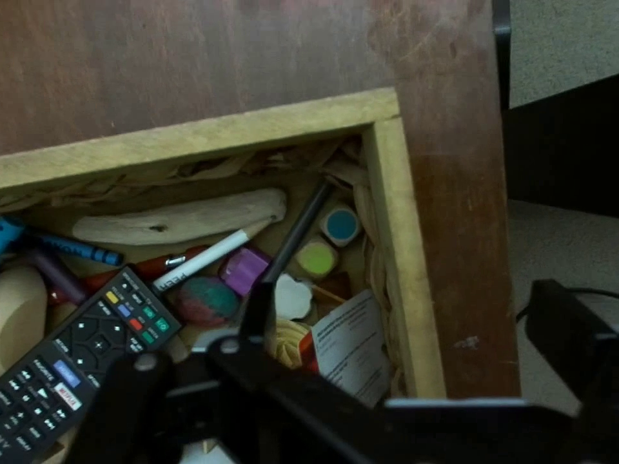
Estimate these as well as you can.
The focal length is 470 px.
1. Tell me by how much the spot at pixel 546,55 is farther from the camera than the spot at pixel 287,114. [inches]
26.0 in
2. Distance of the spot at pixel 439,273 from the lens? [inches]
11.3 in
3. Compute the depth of the spot at pixel 318,379 in camera coordinates. [inches]
3.7 in
4. What depth does the camera see the spot at pixel 387,77 at? [inches]
10.8 in
5. From where this photo was taken, how far away is the spot at pixel 33,352? [inches]
10.3 in
6. What's the 3D distance the spot at pixel 439,273 to the spot at pixel 387,77? [inches]
4.8 in
7. Estimate how far from the lens the spot at pixel 194,192 is. [inches]
11.1 in
